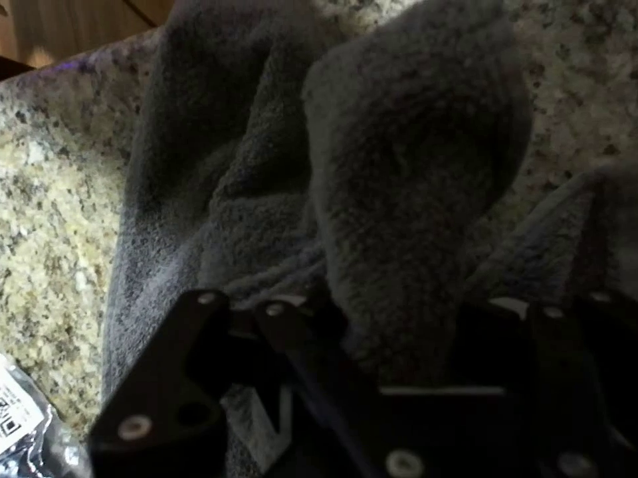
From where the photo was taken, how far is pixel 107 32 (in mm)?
1221

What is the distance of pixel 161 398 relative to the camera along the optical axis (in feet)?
0.296

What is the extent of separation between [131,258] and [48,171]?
0.083 m

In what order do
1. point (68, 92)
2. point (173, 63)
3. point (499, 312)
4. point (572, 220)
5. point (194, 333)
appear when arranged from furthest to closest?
point (68, 92) > point (173, 63) > point (572, 220) > point (499, 312) > point (194, 333)

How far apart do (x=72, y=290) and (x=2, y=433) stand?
0.095 metres

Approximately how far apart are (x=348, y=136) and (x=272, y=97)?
0.103 metres

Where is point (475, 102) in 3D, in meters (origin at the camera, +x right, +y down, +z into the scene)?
(0.038, -0.033, 0.121)

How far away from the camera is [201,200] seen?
26.1 cm

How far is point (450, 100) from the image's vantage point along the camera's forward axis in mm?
120

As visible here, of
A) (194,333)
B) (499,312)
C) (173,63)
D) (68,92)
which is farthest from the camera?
(68,92)

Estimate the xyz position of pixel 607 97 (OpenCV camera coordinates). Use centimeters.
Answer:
(13.2, -6.5, 23.3)

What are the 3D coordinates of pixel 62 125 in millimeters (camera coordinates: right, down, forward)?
(-156, -69, 287)

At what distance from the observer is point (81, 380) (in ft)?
0.963

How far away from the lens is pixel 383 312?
0.125m

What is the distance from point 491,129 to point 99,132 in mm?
238

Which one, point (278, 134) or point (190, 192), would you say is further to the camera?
point (190, 192)

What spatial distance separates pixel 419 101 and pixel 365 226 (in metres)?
0.033

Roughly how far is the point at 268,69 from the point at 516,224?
13.9cm

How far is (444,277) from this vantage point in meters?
0.128

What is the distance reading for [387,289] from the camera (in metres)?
0.126

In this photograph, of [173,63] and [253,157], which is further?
[173,63]

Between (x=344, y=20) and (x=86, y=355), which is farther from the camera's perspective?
(x=86, y=355)

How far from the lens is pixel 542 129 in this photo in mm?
238
